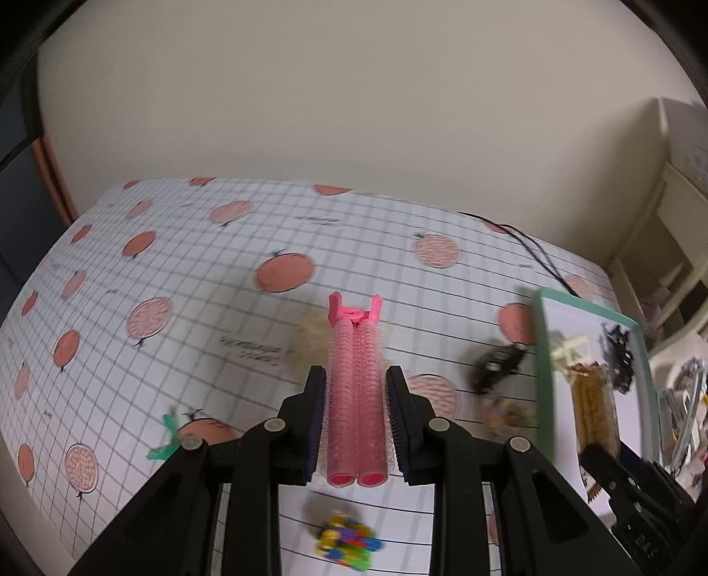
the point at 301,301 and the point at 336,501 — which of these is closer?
the point at 336,501

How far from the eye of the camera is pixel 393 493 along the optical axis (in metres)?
0.177

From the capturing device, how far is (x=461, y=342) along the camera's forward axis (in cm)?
26.4

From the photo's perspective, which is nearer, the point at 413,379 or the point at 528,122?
the point at 413,379

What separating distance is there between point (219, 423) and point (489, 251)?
0.397 metres

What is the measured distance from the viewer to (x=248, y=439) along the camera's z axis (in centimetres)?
6.7

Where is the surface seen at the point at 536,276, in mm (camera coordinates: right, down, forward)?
(269, -42, 333)

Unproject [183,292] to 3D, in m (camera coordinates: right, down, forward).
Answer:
(-0.208, -0.015, 0.288)

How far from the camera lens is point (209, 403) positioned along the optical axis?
212mm

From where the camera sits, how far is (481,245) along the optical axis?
363 millimetres

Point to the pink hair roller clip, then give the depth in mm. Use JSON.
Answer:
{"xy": [356, 398], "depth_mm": 104}

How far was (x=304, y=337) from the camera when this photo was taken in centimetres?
26.1

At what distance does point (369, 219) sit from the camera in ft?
1.249

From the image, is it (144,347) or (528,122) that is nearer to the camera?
(144,347)

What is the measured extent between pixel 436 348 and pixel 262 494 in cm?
23.6

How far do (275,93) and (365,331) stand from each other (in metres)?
0.492

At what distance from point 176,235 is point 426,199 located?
44.5 centimetres

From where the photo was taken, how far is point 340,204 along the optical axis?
402 mm
